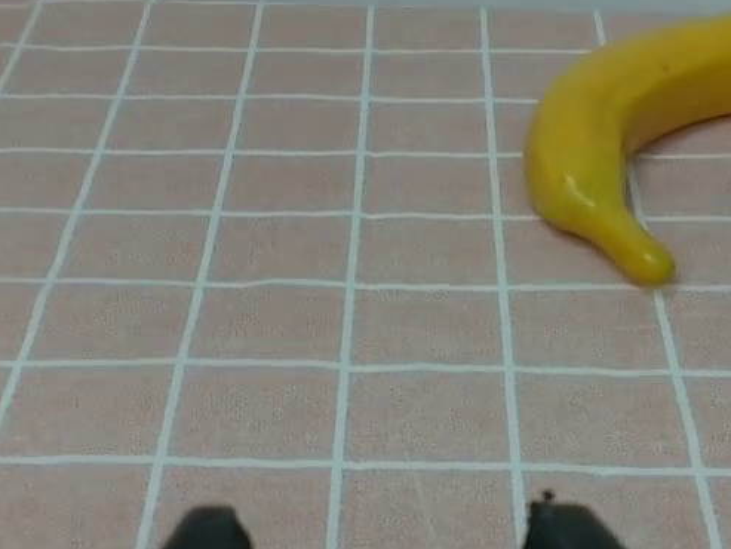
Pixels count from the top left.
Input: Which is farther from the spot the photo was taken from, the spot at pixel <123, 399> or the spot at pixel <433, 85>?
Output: The spot at pixel <433, 85>.
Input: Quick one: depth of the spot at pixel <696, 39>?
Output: 473 millimetres.
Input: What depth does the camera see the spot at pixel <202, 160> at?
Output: 453 millimetres.
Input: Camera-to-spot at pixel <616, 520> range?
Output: 323 millimetres.
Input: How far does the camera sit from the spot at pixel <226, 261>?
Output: 407 millimetres.
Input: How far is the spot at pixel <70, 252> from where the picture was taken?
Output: 411 millimetres.
